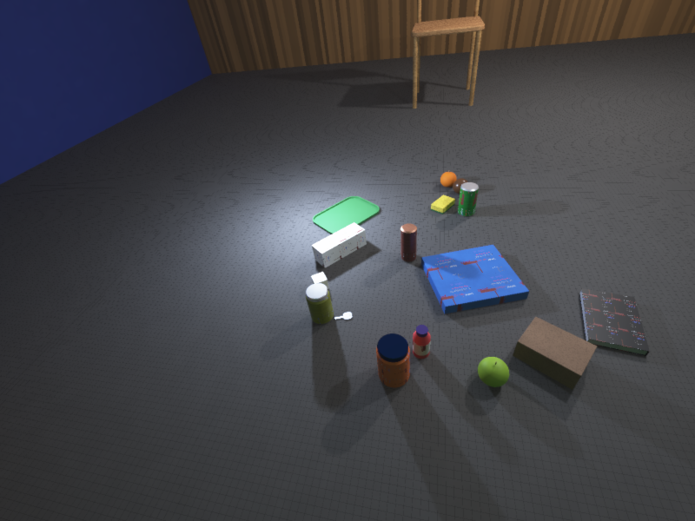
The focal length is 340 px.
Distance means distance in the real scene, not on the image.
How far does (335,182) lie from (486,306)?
994 millimetres

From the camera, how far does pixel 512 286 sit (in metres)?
1.018

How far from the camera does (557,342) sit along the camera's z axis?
32.57 inches

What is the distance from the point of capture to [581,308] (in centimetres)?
96.7

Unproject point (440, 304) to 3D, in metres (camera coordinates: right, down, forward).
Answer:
(0.283, 0.133, 1.030)

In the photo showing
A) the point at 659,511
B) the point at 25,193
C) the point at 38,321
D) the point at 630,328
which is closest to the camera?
the point at 659,511

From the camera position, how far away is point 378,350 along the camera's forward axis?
794mm

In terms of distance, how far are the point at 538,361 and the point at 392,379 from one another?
1.180ft

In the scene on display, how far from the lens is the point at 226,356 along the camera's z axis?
0.984m

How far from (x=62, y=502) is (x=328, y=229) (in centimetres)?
107.8

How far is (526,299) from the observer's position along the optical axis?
3.336ft

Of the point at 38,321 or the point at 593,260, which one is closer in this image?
the point at 593,260

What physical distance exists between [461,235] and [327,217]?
22.12 inches

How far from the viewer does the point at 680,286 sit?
3.236ft

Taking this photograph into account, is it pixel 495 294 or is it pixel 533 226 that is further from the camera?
pixel 533 226

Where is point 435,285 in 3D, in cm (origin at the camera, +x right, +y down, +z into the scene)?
(27.4, 7.7, 105.6)

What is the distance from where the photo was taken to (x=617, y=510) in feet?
2.050
